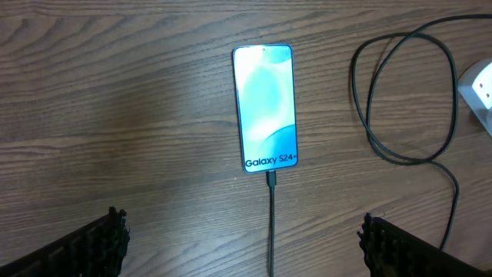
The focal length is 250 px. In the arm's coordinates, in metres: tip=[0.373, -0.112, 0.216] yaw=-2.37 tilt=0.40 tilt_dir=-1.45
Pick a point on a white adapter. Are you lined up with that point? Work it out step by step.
White adapter: at (475, 80)
Where the gripper would land: (201, 140)
Error right in the picture: about 0.396 m
Error up in the picture: about 0.085 m
Picture right, in the arm's axes = (cos(yaw), sin(yaw)) = (cos(-2.37), sin(-2.37)) = (-0.717, -0.697)
Picture up, in the arm's axes = (-sin(yaw), cos(yaw)) = (0.697, -0.717)
Move = error right * picture right + error up * picture up = 0.396 * (-0.717, -0.697) + 0.085 * (0.697, -0.717) = (-0.225, -0.337) m
New position = tip + move = (0.373, -0.112) + (-0.225, -0.337) = (0.148, -0.449) m
Distance to move = sqrt((-0.225)^2 + (-0.337)^2) = 0.405 m
Lined up (within 0.02 m)? 0.405 >= 0.02, so no
